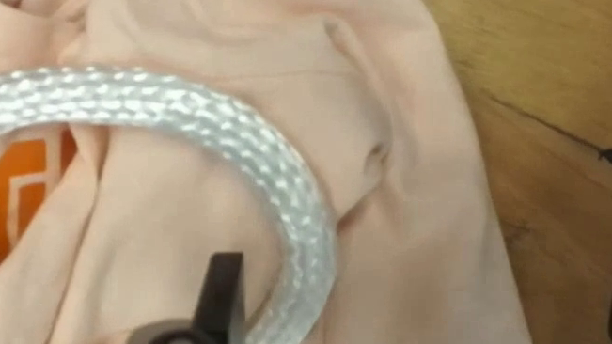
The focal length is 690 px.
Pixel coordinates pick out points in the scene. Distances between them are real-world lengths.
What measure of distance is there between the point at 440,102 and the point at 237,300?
8.0cm

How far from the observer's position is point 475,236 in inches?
7.06

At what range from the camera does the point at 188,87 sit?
0.488 feet

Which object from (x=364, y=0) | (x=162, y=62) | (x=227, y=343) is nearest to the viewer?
(x=227, y=343)

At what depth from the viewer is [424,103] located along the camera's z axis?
182 millimetres

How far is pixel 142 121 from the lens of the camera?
150mm

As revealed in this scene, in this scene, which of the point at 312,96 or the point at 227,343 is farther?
the point at 312,96

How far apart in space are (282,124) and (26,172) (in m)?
0.063

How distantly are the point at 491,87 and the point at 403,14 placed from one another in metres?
0.035

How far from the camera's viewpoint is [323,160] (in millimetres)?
157

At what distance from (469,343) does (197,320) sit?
87 mm

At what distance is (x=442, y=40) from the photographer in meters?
0.184

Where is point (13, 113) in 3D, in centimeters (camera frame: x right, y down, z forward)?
(-6.5, -1.3, 15.2)

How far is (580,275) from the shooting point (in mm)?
196

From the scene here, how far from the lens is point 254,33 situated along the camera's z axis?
16.3 centimetres

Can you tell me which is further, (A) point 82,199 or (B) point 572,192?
(B) point 572,192

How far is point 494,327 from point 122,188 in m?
0.105

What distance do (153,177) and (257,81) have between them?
3.3 cm

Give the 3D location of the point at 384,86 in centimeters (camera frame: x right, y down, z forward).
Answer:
(2.0, -2.2, 17.8)

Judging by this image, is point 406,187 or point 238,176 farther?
point 406,187

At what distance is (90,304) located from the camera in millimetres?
162

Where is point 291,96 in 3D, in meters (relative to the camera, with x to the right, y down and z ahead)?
(-0.003, -0.017, 0.156)

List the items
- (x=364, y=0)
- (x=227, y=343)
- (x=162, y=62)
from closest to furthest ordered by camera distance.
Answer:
(x=227, y=343), (x=162, y=62), (x=364, y=0)
